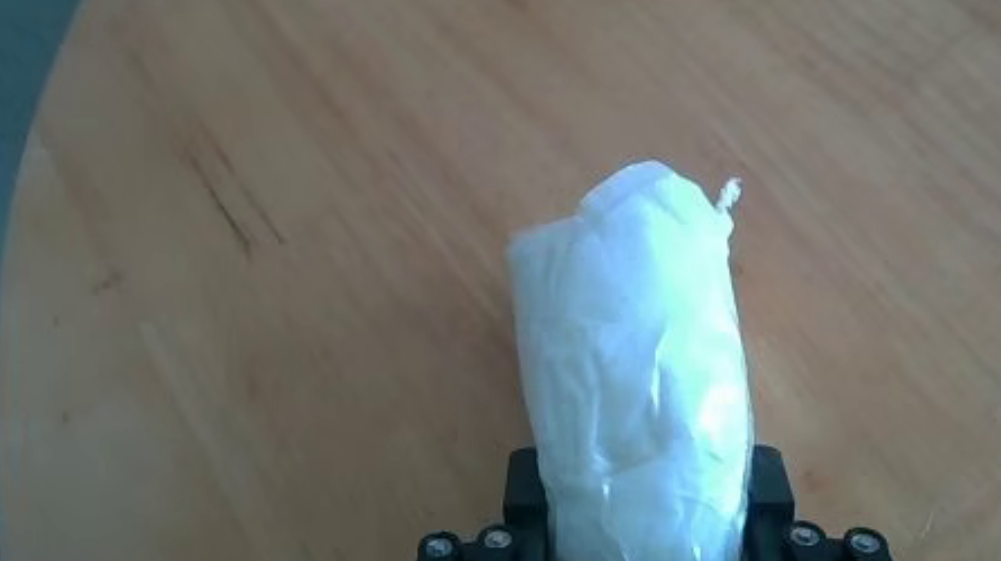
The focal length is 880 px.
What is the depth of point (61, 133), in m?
0.258
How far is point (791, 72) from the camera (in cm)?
23.6
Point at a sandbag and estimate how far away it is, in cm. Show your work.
Pixel: (634, 362)
Edges: (525, 408), (749, 395)
Apparent size = √((749 - 525)² + (408 - 395)²) = 224 px
True size ≈ 4.0 cm
Distance from the camera = focal length · true size / apparent size = 880 · 4.0 / 224 = 15.7 cm
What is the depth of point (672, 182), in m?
0.174
